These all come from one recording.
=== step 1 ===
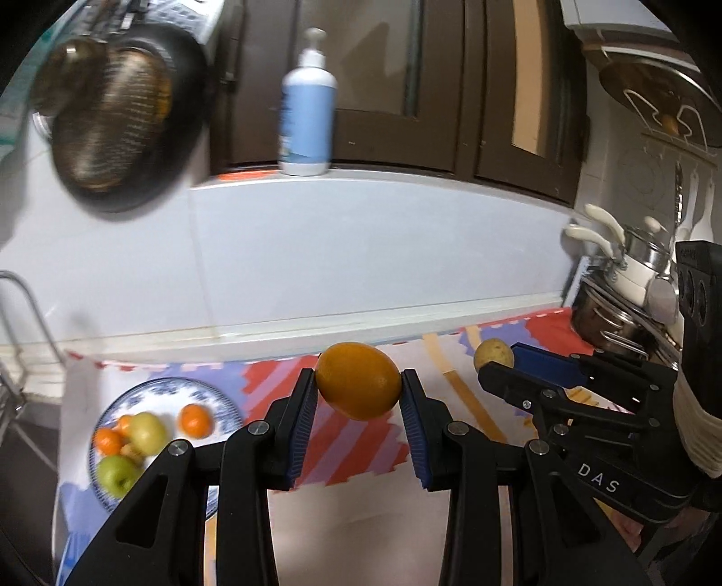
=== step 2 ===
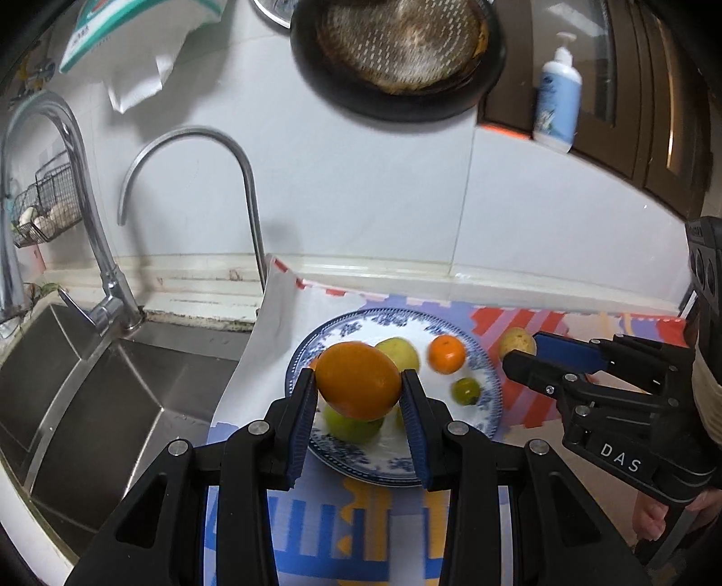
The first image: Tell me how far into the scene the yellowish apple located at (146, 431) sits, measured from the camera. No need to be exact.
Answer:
Roughly 21 centimeters from the viewpoint.
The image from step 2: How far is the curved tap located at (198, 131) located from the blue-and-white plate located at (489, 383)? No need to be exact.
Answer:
Just about 35 centimeters.
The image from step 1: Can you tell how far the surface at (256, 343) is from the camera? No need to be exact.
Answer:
About 36 centimeters.
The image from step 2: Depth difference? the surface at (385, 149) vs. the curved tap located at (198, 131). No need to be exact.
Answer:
by 12 centimeters
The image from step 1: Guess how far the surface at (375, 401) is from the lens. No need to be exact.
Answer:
Depth: 11 centimeters.
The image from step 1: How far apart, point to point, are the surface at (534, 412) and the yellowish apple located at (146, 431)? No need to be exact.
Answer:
My estimate is 34 centimeters.
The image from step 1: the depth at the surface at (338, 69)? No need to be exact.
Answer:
28 centimeters.
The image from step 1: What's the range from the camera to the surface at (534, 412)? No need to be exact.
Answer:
Its depth is about 11 centimeters.
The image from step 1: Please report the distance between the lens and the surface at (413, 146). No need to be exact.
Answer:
Close to 35 centimeters.
